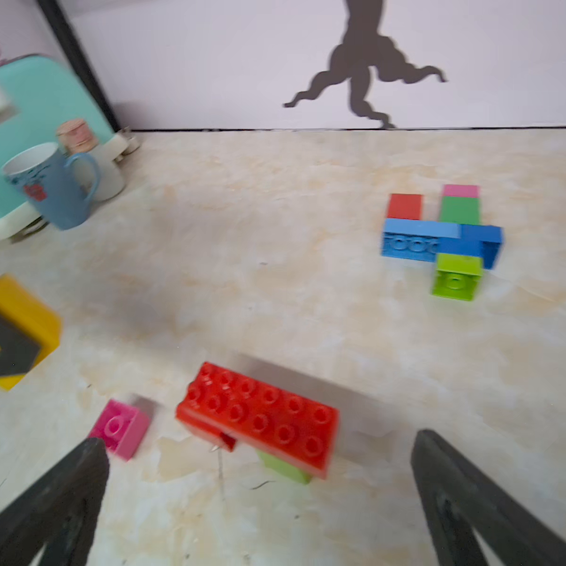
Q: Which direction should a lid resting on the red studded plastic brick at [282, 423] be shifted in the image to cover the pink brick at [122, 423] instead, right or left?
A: left
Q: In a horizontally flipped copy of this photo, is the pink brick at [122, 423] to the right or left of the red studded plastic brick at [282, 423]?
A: right
